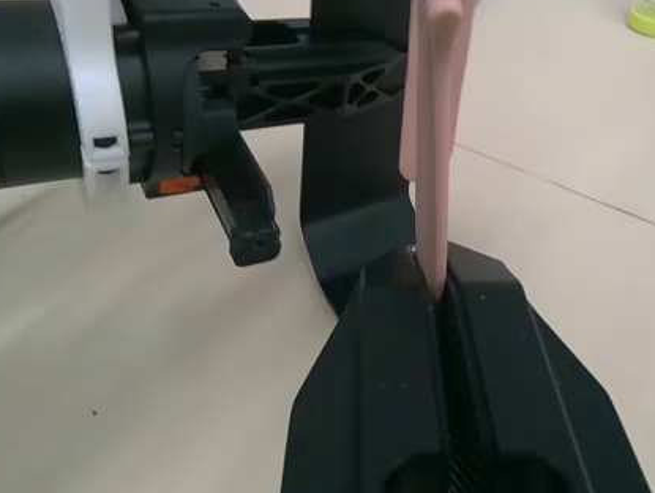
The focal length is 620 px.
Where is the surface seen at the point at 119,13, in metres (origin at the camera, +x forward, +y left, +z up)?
(0.155, 0.052, 0.059)

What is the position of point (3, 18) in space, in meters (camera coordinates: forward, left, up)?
(0.151, 0.079, 0.056)

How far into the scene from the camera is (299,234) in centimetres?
27.4

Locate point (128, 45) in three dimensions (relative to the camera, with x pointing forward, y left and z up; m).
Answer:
(0.153, 0.049, 0.050)

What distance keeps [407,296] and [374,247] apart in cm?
18.7

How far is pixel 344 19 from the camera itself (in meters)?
0.20

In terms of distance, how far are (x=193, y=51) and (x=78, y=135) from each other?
0.04 meters

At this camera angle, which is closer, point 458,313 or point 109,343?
point 458,313

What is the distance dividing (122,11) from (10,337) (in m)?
0.13

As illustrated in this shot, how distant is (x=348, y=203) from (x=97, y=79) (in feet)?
0.43

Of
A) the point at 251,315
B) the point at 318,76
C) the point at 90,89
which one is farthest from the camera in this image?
the point at 251,315

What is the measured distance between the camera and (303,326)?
0.24 meters

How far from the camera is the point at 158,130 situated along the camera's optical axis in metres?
0.16

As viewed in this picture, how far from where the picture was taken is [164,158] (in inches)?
6.62

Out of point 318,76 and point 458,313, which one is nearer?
point 458,313

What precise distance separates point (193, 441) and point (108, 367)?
0.04m

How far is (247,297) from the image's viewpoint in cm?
24.9

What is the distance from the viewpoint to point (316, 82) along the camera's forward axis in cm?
18.9

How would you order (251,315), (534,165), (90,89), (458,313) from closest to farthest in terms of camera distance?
(458,313)
(90,89)
(251,315)
(534,165)

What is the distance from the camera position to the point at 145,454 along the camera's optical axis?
20.6cm

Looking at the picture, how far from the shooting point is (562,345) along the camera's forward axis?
0.07 m

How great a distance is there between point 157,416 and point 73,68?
120 millimetres

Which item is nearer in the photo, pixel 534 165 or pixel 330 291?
pixel 330 291
